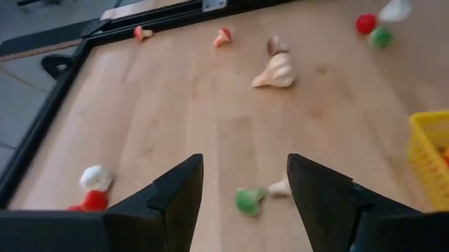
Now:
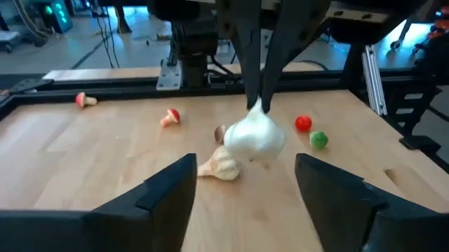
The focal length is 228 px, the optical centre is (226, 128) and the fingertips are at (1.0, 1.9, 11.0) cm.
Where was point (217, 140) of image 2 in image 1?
[270, 52]
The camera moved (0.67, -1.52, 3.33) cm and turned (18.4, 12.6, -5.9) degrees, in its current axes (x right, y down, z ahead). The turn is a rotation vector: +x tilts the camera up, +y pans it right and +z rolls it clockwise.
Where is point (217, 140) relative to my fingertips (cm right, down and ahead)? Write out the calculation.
Same point in image 1: (270, 52)
Lens distortion: small
Without the rotation = (270, 52) rotated by (-18.4, -12.6, 5.9) degrees = (221, 131)
Shift in y = 131 - 140 = -9 px, too small to triangulate
Estimated depth ~ 37.2 cm
Right of the camera = (x - centre x) * depth / focal length = (217 - 226) * 37.2 / 228 = -1.5 cm
Down from the camera = (y - centre y) * depth / focal length = (140 - 128) * 37.2 / 228 = 2.0 cm
From the fingertips = (right, down, depth) - fingertips = (-1.5, 2.0, 37.2) - (1.0, 1.9, 11.0) = (-2.5, 0.1, 26.2) cm
Is that point where the fingertips would close? no
